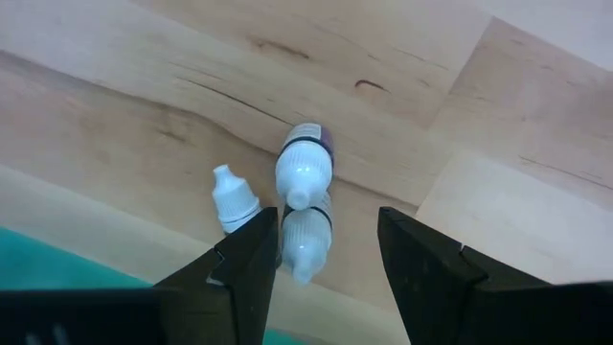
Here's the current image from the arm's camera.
**Question:** The tiny bottle @ (237,202), relative to the gripper: left side or right side?
**Answer:** Left

**Question:** How far forward of the tool tip is the tiny bottle @ (237,202), along the tool axis?
**Answer:** 1.3 cm

